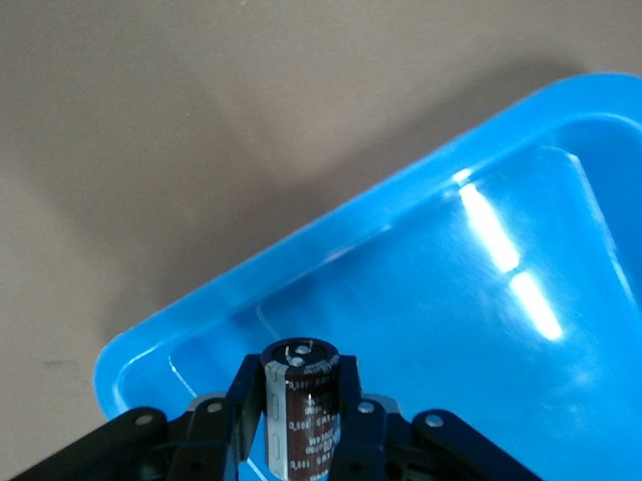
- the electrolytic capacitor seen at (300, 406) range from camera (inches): 5.4
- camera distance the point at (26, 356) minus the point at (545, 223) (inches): 1.9
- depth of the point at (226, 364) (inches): 7.7
